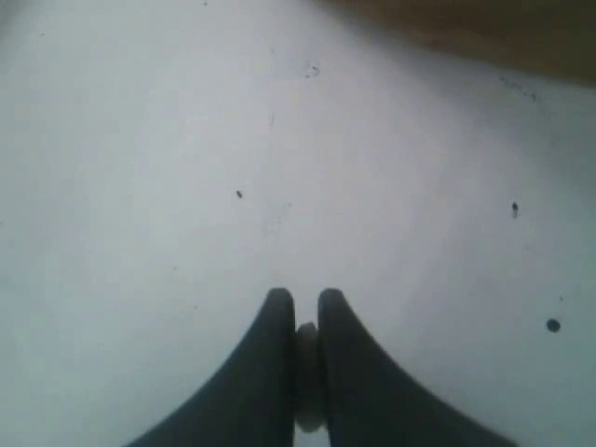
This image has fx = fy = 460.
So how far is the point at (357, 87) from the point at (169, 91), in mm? 82 millimetres
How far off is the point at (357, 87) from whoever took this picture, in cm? 18.6 centimetres
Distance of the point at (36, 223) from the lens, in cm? 20.8 centimetres
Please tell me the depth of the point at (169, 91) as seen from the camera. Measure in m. 0.203 metres
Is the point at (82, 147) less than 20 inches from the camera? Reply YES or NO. YES
